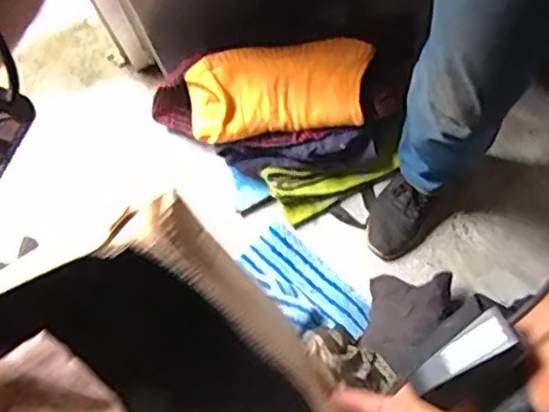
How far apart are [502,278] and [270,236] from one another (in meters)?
0.424

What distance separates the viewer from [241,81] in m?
1.064

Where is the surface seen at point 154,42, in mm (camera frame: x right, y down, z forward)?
(-186, -254, 1034)

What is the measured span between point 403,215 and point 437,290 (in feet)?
0.485

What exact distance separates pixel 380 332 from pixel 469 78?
465 mm

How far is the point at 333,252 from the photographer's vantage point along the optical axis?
44.80 inches

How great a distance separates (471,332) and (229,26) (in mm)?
882

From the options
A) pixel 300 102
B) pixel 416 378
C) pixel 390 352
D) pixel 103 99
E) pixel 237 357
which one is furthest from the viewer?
pixel 103 99

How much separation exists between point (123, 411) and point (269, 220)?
708 millimetres

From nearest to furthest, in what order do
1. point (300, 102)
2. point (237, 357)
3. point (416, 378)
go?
point (416, 378), point (237, 357), point (300, 102)

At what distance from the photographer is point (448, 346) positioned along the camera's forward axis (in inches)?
13.88

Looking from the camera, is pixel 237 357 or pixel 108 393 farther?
pixel 237 357

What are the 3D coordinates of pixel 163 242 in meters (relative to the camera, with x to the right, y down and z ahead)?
(-0.076, 0.026, 0.438)

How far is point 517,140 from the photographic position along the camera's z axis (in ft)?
3.789

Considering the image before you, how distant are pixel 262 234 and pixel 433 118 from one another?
43.4cm

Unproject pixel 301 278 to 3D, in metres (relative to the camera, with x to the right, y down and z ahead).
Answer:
(0.049, 0.132, 1.119)

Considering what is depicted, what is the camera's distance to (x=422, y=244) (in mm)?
1128

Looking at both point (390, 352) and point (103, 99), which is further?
point (103, 99)

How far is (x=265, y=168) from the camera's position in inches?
44.06

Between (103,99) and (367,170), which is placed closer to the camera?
(367,170)

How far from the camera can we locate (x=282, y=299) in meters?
1.089

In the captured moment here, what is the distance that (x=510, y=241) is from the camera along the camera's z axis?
1.129 meters

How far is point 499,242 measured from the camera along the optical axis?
3.699ft
